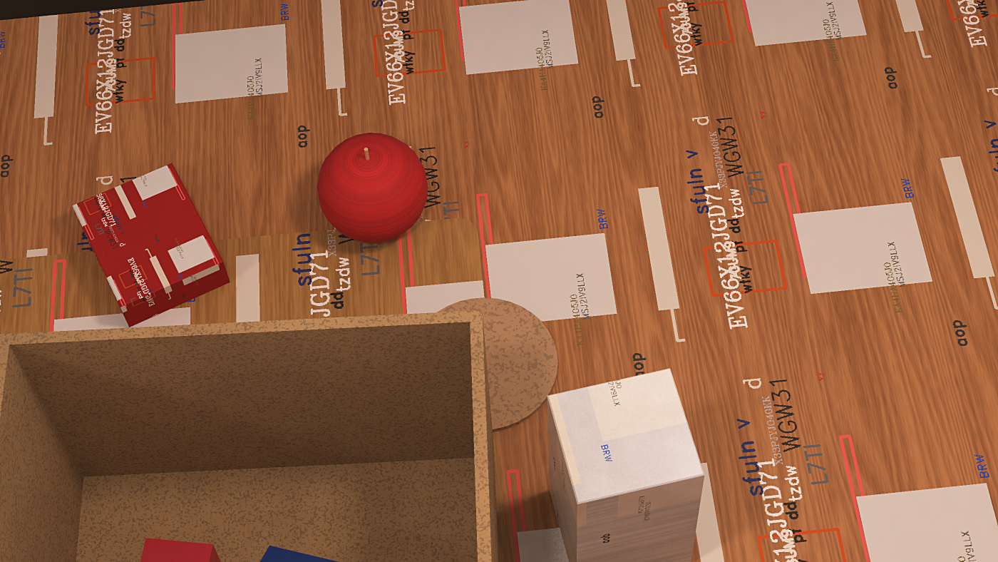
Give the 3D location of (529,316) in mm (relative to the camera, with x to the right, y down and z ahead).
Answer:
(19, 23, 1117)

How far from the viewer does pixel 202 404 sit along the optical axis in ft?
3.26

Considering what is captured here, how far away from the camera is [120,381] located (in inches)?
38.07

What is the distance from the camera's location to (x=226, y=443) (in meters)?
1.04

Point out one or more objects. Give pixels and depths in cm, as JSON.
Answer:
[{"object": "box", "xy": [624, 471], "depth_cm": 92.5}]

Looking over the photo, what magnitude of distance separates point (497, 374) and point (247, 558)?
19.3 centimetres

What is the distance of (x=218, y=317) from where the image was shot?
1129 mm

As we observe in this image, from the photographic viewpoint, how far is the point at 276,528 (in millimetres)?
1047

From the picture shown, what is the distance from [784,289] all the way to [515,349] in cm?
18.0

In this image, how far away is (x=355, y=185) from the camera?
1103 millimetres

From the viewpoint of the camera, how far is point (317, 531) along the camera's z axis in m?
1.04

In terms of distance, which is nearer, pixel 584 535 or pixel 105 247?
pixel 584 535

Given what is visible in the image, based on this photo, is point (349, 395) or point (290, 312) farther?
point (290, 312)

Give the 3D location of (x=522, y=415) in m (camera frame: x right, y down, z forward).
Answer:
(0.015, 0.084, 1.080)

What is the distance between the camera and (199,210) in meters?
1.17

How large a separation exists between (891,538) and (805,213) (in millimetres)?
234

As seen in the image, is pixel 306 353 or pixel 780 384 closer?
pixel 306 353

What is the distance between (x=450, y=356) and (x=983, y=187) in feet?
1.38
